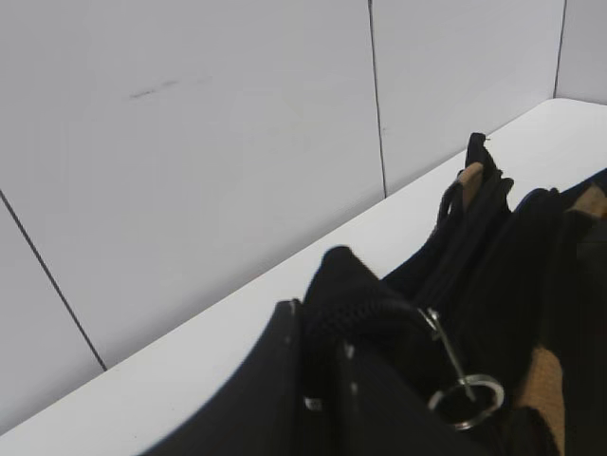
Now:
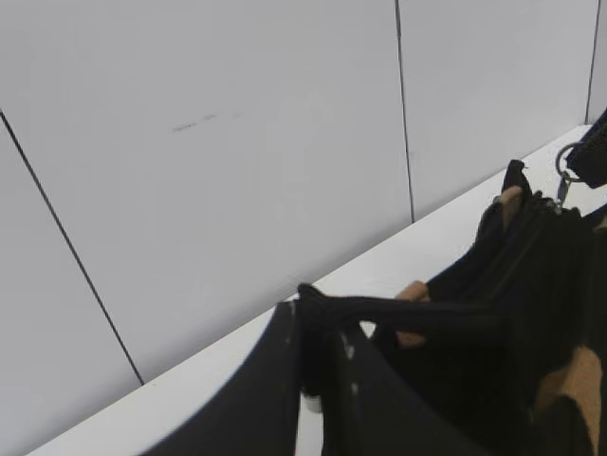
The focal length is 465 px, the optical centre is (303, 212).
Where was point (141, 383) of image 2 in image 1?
[103, 368]
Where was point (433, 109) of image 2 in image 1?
[405, 81]
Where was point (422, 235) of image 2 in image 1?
[394, 211]
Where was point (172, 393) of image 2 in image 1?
[136, 379]
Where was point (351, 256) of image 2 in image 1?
[322, 234]
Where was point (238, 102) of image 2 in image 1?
[199, 70]
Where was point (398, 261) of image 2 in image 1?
[370, 238]
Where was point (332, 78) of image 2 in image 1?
[299, 46]
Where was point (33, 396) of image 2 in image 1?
out of view
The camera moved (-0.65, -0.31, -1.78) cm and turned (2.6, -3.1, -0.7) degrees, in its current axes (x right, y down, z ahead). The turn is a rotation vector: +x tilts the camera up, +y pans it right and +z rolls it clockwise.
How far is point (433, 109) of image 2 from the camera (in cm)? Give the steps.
Match in image 1: (405, 81)
Lens distortion: small
With the camera's turn undone = (405, 81) rotated by (-2.6, 3.1, 0.7) degrees = (432, 103)
Shift in y = 103 - 109 = -6 px, too small to triangulate
Estimated depth ≈ 60.2 cm
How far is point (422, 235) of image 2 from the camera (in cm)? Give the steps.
Match in image 1: (394, 211)
Lens distortion: small
With the camera's turn undone = (394, 211) rotated by (-2.6, 3.1, 0.7) degrees = (420, 234)
Shift in x = 420 - 422 = -2 px, too small to triangulate
Estimated depth ≈ 59.7 cm
